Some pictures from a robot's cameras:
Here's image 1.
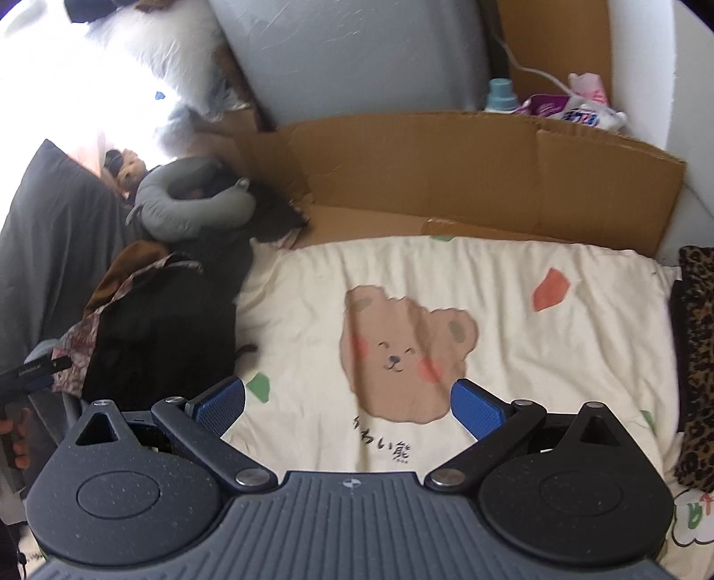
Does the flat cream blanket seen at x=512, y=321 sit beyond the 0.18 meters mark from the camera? Yes
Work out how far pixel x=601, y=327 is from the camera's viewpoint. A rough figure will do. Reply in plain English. Depth: 0.37 meters.
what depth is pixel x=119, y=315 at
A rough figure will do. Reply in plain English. Maybe 0.46 meters.
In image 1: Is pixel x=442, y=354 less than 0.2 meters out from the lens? No
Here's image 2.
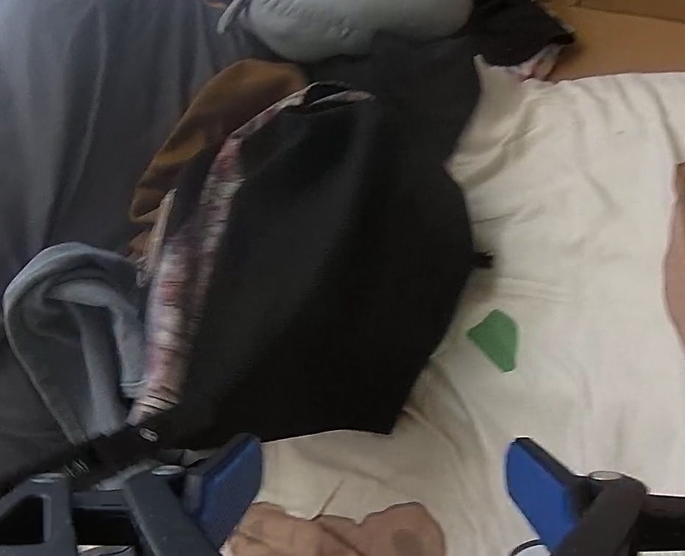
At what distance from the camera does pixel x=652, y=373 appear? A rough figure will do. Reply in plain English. About 0.33 meters from the camera.
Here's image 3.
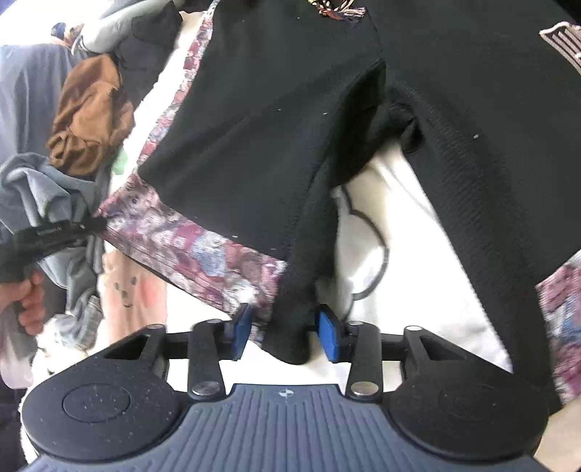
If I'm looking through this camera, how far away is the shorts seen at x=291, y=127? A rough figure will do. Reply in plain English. Somewhere near 0.19 meters.
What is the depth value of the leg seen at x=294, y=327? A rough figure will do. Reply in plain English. 0.13 meters from the camera.
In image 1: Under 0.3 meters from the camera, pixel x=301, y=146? No
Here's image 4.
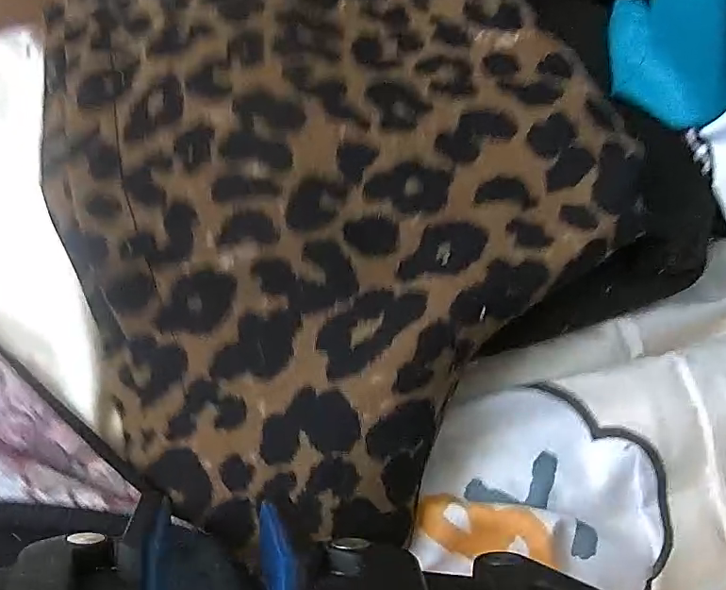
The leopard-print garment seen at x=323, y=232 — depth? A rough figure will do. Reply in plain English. Depth: 0.22 meters.
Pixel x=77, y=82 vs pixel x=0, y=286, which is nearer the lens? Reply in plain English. Looks like pixel x=77, y=82.
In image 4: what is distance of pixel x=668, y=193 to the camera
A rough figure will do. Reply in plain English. About 0.24 meters.
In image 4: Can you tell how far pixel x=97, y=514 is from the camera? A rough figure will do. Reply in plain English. The camera is 0.21 meters from pixel x=97, y=514.
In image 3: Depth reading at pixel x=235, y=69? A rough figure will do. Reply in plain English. Looks like 0.25 meters.
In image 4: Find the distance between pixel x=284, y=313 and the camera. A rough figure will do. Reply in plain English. 0.22 meters from the camera.
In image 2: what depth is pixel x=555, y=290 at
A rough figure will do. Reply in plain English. Depth: 0.41 meters.
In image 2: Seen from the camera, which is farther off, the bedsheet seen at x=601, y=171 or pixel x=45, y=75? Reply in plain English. Pixel x=45, y=75, it's more distant.
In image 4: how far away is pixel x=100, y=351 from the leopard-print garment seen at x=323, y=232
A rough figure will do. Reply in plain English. Roughly 0.10 meters in a straight line.
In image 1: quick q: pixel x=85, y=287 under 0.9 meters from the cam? Yes
